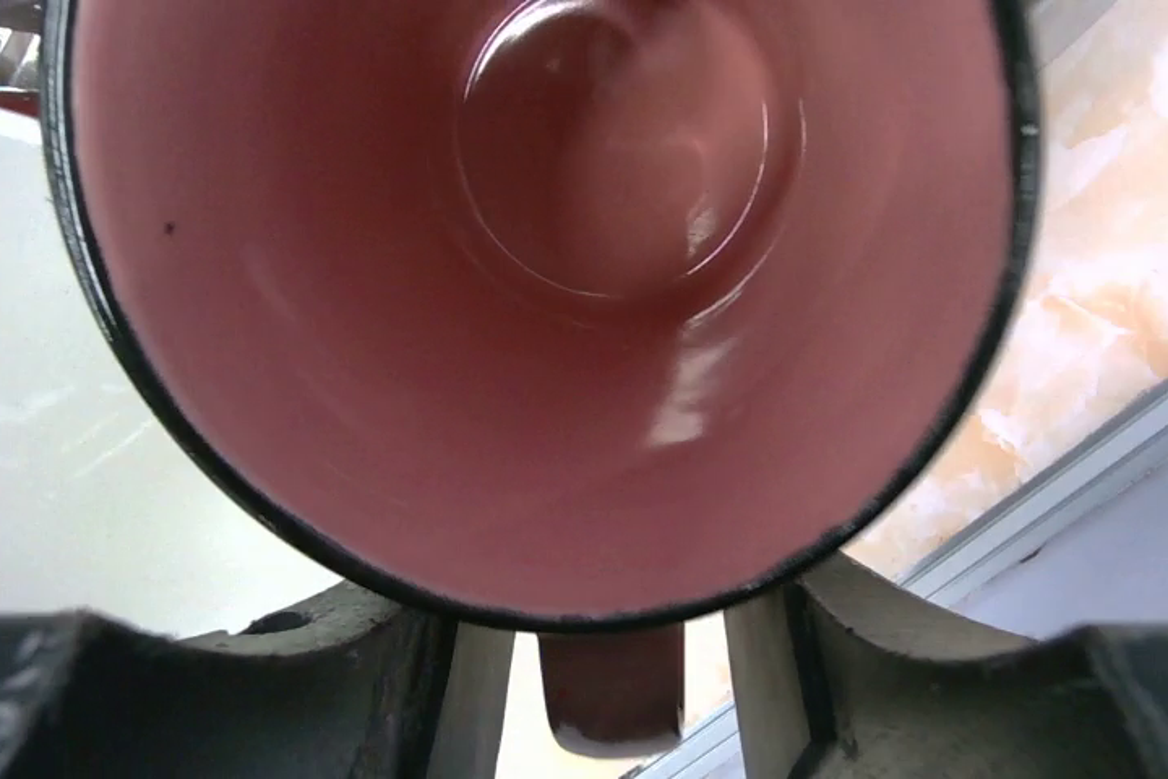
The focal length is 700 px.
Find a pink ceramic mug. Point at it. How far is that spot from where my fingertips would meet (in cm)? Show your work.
Where the fingertips would meet: at (619, 491), depth ~ 14.9 cm
Pink ceramic mug: at (552, 292), depth ~ 12.5 cm
Ahead = object depth - fingertip depth = 12.5 - 14.9 = -2.4 cm
Right of the fingertips ~ -1.1 cm
Down from the fingertips ~ -3.8 cm
Total distance = sqrt(ahead**2 + right**2 + down**2) = sqrt((-2.4)**2 + (-1.1)**2 + (-3.8)**2) = 4.6 cm
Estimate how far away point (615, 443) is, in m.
0.092
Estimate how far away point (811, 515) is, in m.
0.073
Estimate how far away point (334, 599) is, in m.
0.084
